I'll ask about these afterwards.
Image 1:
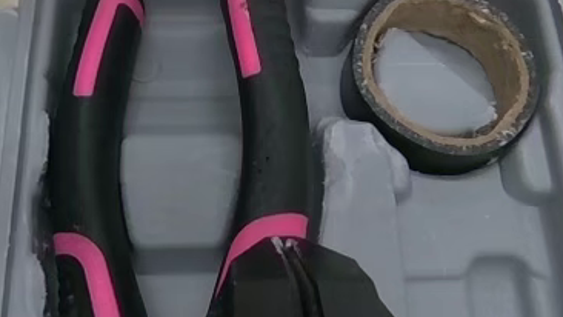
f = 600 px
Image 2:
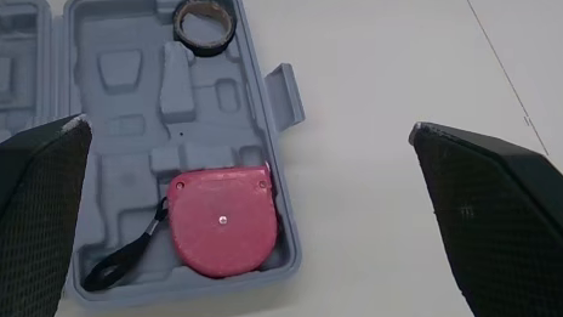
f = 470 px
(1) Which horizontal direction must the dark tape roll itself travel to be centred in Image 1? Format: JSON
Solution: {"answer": "left"}
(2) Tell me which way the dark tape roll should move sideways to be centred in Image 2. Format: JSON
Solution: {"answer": "right"}
